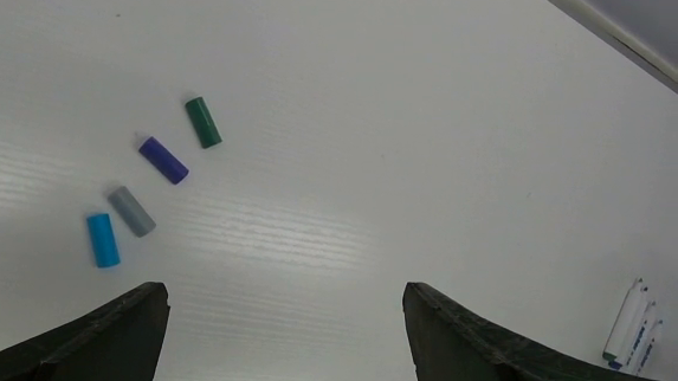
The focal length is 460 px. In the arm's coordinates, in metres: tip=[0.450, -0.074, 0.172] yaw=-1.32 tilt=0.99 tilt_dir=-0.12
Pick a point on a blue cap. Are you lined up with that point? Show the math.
Blue cap: pixel (101, 227)
Where the gripper would land if lowered straight down: (172, 268)
Gap right in the picture ≈ -0.041 m
Gap up in the picture ≈ 0.024 m
Picture right, in the arm's axes = (cos(yaw), sin(yaw)) = (cos(-1.32), sin(-1.32)) = (0.248, -0.969)
Picture up, in the arm's axes = (-sin(yaw), cos(yaw)) = (0.969, 0.248)
Move = gap right * picture right + gap up * picture up = -0.041 * (0.248, -0.969) + 0.024 * (0.969, 0.248) = (0.013, 0.046) m
New position = tip + move = (0.450, -0.074) + (0.013, 0.046) = (0.463, -0.028) m
Length of the move = sqrt(0.013^2 + 0.046^2) = 0.048 m
Lined up (within 0.02 m)? 0.048 >= 0.02, so no
